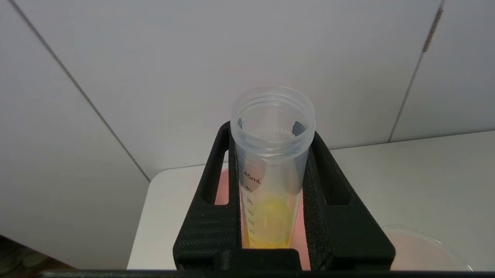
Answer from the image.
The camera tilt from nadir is 42°.
